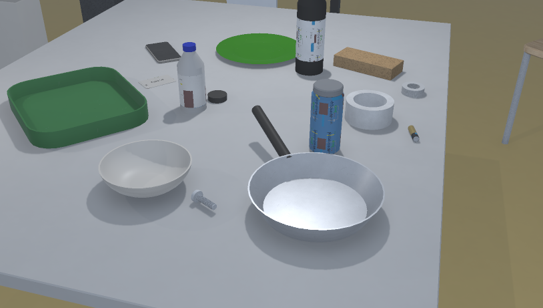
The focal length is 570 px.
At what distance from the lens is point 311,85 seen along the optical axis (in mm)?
1478

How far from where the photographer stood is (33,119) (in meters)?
1.298

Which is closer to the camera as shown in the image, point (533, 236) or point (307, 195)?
point (307, 195)

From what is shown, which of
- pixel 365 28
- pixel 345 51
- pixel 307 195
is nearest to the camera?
pixel 307 195

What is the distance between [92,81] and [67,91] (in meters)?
0.075

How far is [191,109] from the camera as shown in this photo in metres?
1.331

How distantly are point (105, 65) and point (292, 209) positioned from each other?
0.836 metres

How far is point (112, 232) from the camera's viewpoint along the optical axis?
95.8cm

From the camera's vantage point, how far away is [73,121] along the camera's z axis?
129.4cm

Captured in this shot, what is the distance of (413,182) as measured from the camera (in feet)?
3.588

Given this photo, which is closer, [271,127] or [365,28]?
[271,127]

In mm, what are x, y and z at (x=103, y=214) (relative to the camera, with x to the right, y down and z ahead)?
(-297, 107, 1000)

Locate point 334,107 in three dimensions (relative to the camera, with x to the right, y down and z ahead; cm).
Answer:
(12.4, -9.2, 111.7)

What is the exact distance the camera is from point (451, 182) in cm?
229.4

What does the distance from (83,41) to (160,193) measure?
0.925 m

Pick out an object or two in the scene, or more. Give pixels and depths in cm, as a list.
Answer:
- bowl [145, 168]: 112.0 cm
- jar [326, 116]: 112.5 cm
- phone [163, 52]: 165.2 cm

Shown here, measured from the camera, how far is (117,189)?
100.0 centimetres

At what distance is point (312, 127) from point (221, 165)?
20.0 cm
